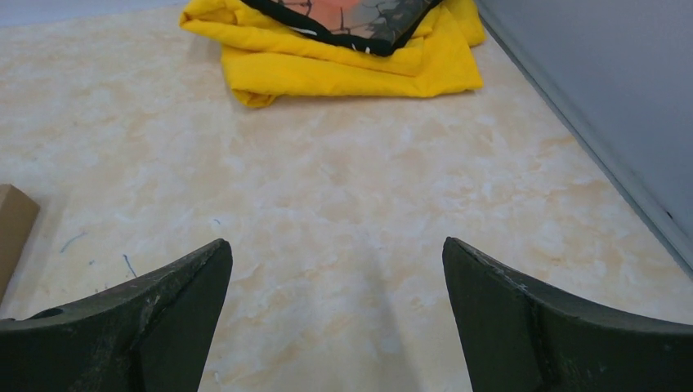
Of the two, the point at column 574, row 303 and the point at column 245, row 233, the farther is the point at column 245, row 233.
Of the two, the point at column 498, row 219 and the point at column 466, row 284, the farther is the point at column 498, row 219.
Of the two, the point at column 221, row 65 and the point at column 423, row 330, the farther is the point at column 221, row 65.
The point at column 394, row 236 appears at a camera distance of 10 inches.
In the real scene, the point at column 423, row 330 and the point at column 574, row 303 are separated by 6 inches, point to point.
